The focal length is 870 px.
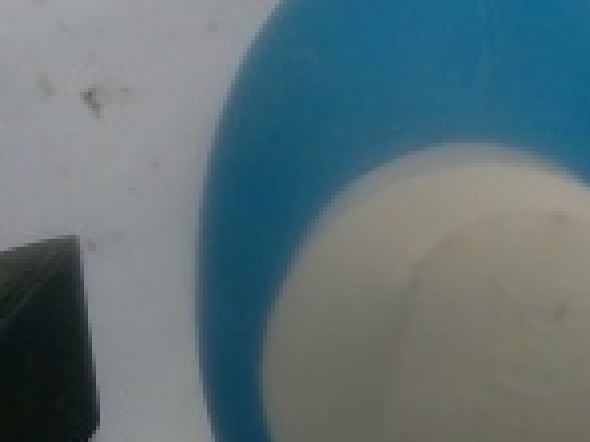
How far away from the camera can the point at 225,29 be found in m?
0.26

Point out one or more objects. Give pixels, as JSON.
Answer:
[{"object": "white cap", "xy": [480, 360]}]

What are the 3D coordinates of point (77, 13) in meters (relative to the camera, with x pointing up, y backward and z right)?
(0.060, -0.257, -0.062)

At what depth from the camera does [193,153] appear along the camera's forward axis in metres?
0.26

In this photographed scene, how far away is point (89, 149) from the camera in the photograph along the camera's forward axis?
0.27 m

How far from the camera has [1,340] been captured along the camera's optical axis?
0.08 m

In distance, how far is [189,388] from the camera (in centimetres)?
27.9

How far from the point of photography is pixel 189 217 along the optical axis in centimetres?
26.8

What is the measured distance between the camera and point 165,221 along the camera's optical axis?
26.8cm

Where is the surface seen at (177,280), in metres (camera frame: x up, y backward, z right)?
(-0.019, -0.272, -0.036)

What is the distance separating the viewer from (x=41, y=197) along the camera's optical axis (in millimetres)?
268
